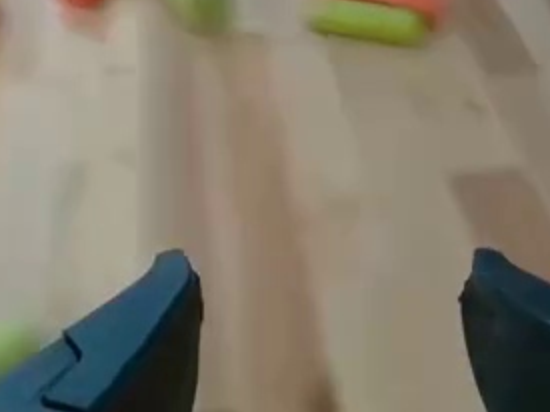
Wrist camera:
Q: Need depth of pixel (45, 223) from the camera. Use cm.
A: 34.7
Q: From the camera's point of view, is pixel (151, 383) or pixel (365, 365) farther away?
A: pixel (365, 365)
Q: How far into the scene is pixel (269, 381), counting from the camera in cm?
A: 29.6
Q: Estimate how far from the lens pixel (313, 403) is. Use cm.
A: 29.0
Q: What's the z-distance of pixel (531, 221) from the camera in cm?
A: 34.8
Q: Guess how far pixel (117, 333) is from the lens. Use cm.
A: 7.6
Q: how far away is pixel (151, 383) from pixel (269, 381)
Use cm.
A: 22.8
